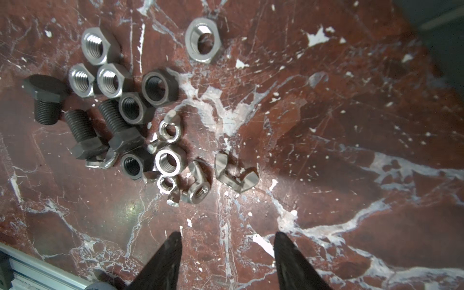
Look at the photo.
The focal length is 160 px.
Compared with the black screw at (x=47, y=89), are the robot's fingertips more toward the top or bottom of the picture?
bottom
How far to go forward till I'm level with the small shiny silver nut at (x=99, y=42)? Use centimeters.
9.2
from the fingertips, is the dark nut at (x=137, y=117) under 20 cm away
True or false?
true
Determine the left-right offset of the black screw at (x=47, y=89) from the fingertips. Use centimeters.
left: 15.2
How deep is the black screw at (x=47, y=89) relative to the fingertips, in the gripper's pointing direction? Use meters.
0.086
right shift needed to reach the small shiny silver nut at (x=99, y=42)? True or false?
false
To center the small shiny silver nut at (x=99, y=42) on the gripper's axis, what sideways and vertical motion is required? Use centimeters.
left: 10.0, then up: 9.8
